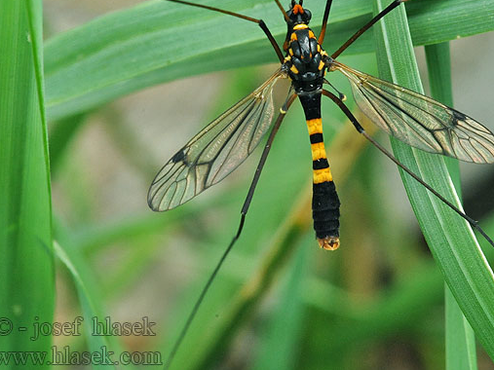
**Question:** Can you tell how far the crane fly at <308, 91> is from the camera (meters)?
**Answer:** about 0.075 meters

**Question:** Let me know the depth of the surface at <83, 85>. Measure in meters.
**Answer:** about 0.064 meters

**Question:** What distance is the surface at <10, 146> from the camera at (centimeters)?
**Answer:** about 5.5 centimeters

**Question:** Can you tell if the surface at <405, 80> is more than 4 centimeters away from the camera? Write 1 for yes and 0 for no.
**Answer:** 1

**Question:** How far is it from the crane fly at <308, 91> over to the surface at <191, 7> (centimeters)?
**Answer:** about 1.4 centimeters

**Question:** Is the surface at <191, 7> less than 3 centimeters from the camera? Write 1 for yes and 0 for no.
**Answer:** 0

